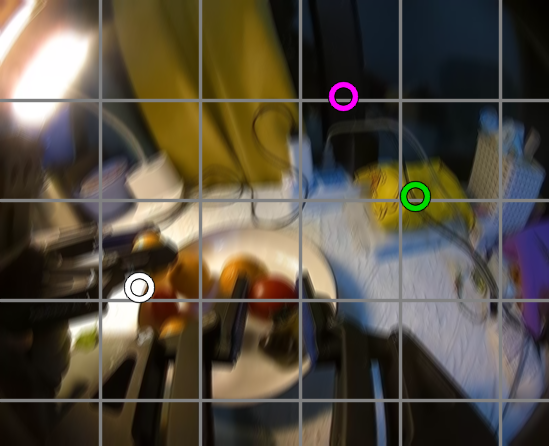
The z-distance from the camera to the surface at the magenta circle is 0.271 metres.
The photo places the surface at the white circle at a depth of 0.214 metres.
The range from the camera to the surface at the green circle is 0.171 metres.
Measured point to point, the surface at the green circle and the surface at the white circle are 0.322 metres apart.
